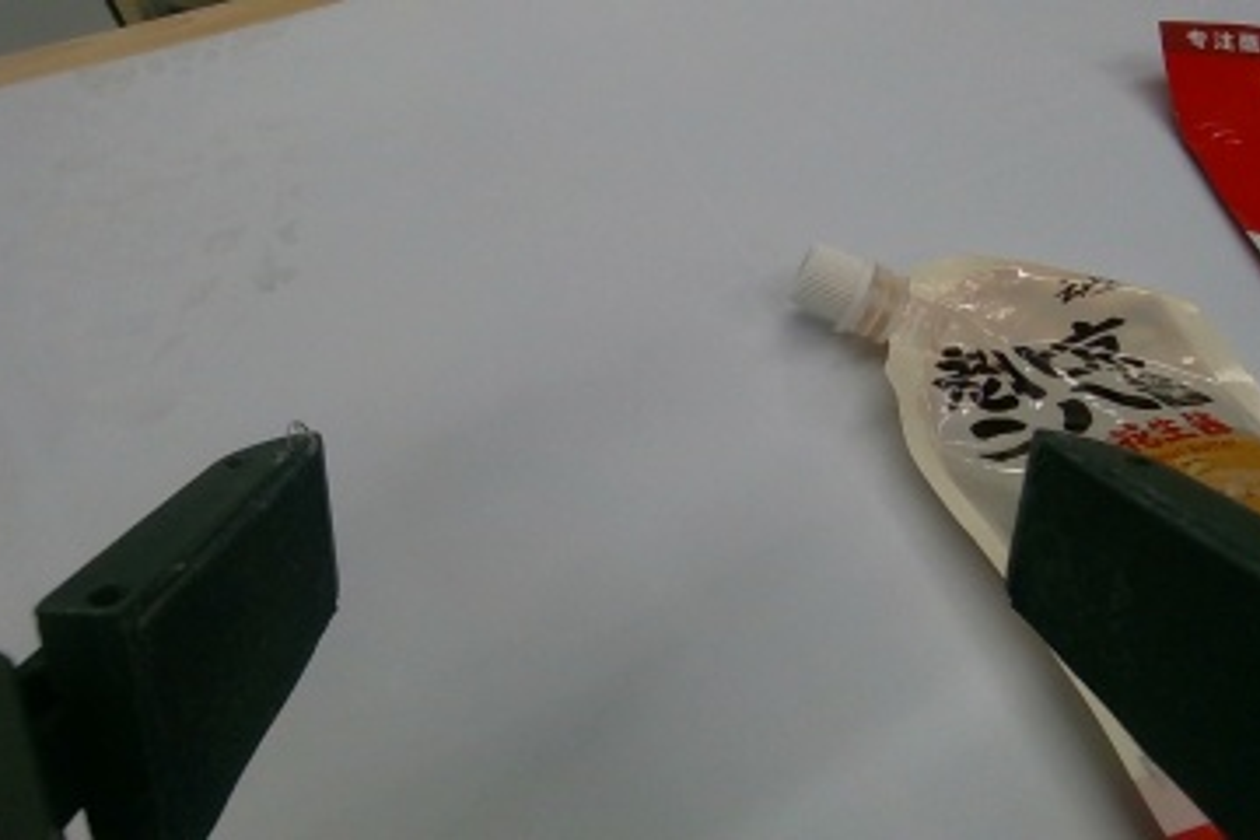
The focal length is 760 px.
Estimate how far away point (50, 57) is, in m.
0.37
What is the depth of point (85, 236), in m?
0.25
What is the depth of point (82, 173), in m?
0.28
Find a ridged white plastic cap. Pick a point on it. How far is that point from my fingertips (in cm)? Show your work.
Where the fingertips would meet: pixel (653, 470), depth ≈ 11.4 cm
Ridged white plastic cap: pixel (838, 274), depth ≈ 19.4 cm
Ahead = object depth − fingertip depth = 19.4 − 11.4 = 8.0 cm
Right of the fingertips ≈ 5.4 cm
Down from the fingertips ≈ -4.5 cm
Distance = √(ahead² + right² + down²) = √(8.0² + 5.4² + (-4.5)²) = 10.6 cm
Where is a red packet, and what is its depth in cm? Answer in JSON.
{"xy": [1251, 71], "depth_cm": 26.2}
